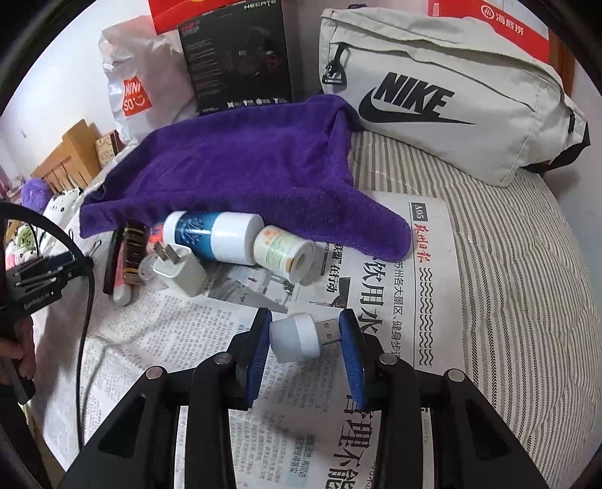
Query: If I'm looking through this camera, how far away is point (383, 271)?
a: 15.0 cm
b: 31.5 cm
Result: a
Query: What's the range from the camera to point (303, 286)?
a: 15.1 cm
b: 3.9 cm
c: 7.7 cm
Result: a
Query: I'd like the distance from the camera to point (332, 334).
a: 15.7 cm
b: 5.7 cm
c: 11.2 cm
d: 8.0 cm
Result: c
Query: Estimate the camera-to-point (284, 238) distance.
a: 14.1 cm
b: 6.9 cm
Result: a
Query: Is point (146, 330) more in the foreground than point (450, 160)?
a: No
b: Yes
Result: b
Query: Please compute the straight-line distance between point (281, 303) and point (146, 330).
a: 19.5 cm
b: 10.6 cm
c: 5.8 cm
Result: b
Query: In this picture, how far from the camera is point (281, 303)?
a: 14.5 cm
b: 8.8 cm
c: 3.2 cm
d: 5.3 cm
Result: a
